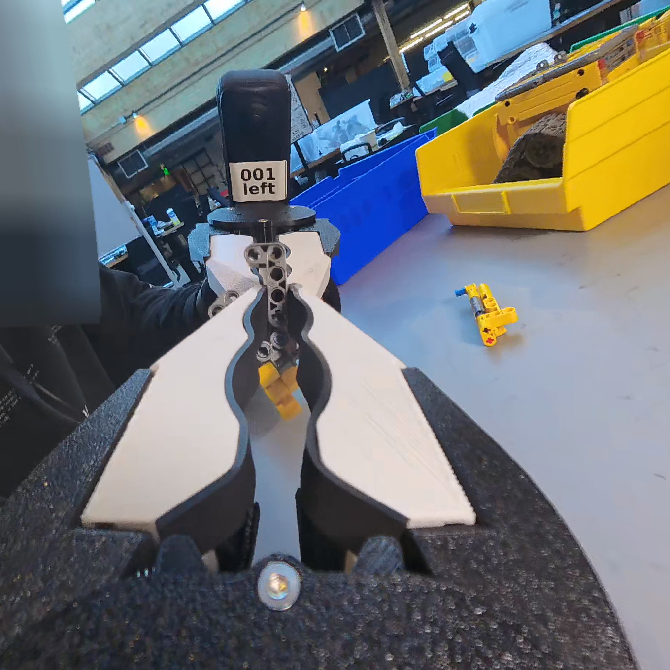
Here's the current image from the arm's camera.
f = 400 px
The estimated depth of the blue bin at (368, 204) from the camera is 0.522 m.
The estimated depth of the surface at (286, 388) from the camera is 0.149 m.
The estimated depth of the small yellow assembly at (488, 319) from the camera is 0.276 m.
The estimated depth of the surface at (447, 302) from the camera is 0.355 m.
The estimated depth of the yellow bin at (578, 184) from the camera is 0.333 m.
The estimated depth of the surface at (273, 227) from the camera is 0.245 m.
